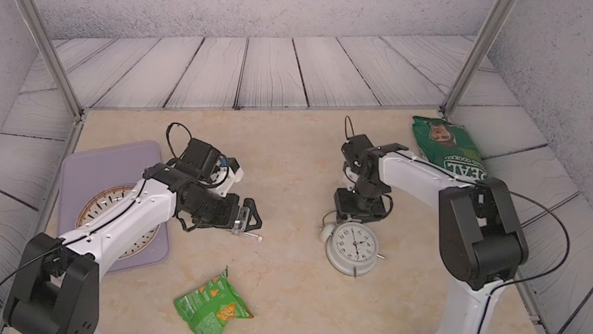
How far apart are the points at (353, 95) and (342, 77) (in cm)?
8.4
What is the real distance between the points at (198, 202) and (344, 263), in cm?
38.4
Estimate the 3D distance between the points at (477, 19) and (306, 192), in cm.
64.3
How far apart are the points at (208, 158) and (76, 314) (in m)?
0.343
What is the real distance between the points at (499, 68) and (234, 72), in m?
0.712
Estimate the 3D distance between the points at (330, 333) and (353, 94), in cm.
70.2
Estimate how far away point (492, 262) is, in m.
0.520
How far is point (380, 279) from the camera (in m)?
0.893
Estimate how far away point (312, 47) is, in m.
1.106
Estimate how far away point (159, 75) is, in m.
1.180
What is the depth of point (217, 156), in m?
0.731
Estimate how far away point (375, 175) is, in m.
0.731
